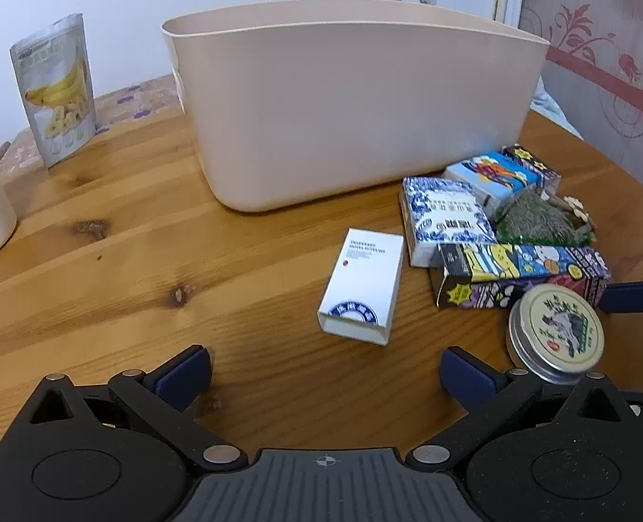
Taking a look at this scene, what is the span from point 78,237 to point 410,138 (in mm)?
244

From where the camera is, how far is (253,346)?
0.529 ft

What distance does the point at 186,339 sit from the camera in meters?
0.163

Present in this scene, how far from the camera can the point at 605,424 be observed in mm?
55

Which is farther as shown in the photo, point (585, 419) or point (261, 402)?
point (261, 402)

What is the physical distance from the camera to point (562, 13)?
53.1cm

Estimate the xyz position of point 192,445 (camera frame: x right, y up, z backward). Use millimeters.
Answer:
(-27, -38, -63)

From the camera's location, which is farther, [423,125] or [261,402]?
[423,125]

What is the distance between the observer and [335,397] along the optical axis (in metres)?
0.143

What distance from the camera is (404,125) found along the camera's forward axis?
0.209 metres

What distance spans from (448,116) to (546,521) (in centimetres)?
23.3

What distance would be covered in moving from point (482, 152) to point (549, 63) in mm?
690

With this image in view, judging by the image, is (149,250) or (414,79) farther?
(149,250)

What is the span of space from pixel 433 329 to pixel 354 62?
0.141 m

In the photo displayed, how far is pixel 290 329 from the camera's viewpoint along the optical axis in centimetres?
16.8

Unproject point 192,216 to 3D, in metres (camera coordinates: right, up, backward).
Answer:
(-0.087, 0.030, -0.229)

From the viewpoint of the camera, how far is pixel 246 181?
0.199 metres
